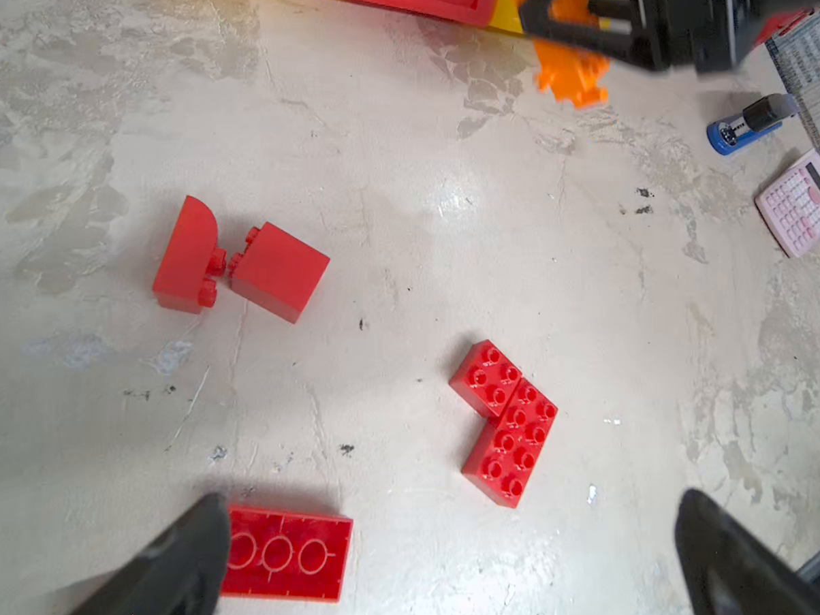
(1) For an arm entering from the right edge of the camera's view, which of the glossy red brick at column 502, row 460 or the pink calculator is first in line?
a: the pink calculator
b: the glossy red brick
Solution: a: the pink calculator
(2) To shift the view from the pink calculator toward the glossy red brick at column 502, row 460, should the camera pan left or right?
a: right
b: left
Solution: b: left
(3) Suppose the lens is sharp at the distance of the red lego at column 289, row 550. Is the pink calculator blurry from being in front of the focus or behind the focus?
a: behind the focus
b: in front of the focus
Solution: a: behind the focus
